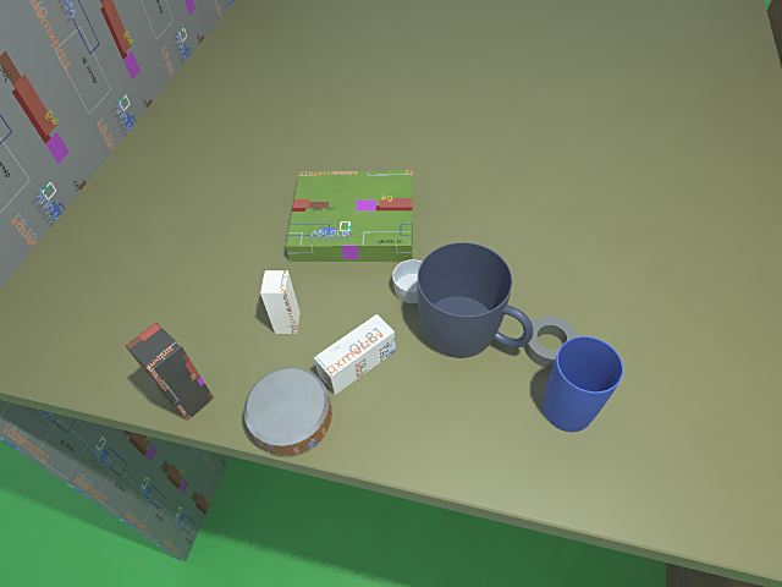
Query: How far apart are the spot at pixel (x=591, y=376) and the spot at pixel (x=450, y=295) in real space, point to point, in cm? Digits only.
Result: 18.3
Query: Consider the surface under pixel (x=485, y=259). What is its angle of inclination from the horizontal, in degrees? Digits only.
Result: 89
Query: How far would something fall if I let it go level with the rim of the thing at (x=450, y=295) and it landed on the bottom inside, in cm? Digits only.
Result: 8.6
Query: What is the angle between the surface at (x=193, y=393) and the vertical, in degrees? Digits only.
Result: 0
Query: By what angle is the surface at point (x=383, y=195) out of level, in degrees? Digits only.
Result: 0
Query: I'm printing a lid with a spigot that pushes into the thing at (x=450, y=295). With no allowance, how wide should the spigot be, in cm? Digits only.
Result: 9.3
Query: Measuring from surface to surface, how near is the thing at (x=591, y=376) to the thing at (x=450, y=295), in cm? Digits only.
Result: 3.8
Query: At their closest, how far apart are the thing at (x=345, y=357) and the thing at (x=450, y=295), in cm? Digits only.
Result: 3.2
